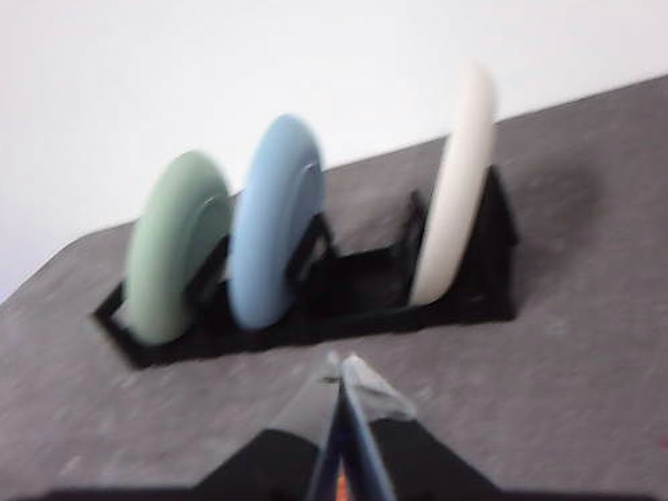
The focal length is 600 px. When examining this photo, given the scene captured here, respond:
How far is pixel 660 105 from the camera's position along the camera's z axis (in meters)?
0.641

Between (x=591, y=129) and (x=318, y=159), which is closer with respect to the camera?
(x=318, y=159)

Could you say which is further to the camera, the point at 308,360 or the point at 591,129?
the point at 591,129

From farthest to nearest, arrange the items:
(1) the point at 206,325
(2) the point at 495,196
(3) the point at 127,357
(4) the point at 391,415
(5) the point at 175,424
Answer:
1. (3) the point at 127,357
2. (1) the point at 206,325
3. (5) the point at 175,424
4. (2) the point at 495,196
5. (4) the point at 391,415

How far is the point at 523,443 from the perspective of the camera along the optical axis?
1.212 ft

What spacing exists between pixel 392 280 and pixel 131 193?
2.052 feet

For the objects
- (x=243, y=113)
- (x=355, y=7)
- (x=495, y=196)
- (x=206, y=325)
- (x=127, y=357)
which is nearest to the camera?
(x=495, y=196)

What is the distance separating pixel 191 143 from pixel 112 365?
406mm

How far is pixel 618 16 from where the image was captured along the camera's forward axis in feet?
2.251

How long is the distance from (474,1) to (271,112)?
0.315 m

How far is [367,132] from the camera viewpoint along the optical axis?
0.852 metres

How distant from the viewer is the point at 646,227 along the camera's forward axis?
488 millimetres

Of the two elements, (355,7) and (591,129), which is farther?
(355,7)

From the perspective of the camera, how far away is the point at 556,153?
647mm

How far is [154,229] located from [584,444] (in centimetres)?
36.4

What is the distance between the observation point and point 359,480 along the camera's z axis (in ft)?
0.333

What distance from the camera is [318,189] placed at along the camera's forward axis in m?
0.579

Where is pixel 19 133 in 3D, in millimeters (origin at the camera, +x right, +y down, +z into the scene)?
(-518, -192, 1006)

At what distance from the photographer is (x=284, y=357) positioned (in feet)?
1.785

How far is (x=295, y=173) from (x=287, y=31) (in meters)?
0.389

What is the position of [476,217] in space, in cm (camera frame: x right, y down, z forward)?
(10.6, -2.4, 44.3)

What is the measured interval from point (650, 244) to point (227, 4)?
597mm

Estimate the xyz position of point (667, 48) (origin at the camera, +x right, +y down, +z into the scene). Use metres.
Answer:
(0.382, -0.232, 0.690)
